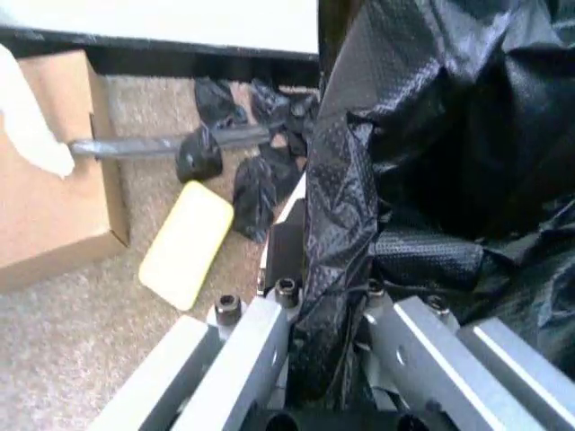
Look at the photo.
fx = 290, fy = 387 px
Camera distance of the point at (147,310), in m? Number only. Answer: 0.350
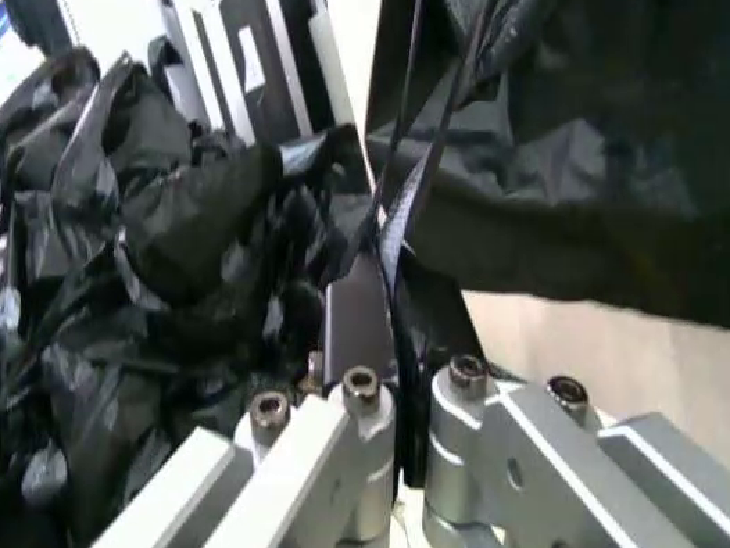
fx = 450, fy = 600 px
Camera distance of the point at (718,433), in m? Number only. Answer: 0.379
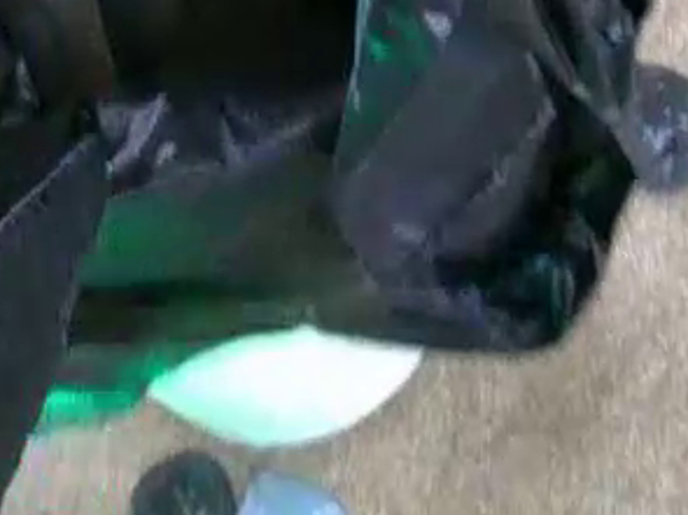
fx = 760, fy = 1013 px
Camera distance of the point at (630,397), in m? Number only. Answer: 0.386
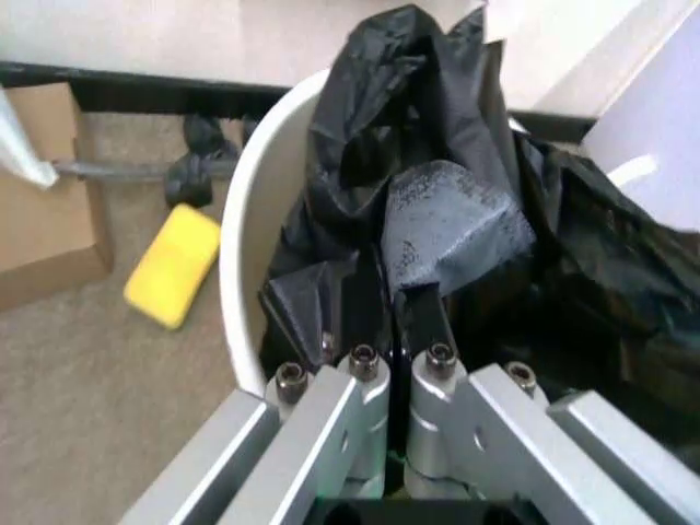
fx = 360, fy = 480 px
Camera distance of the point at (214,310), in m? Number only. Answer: 0.447
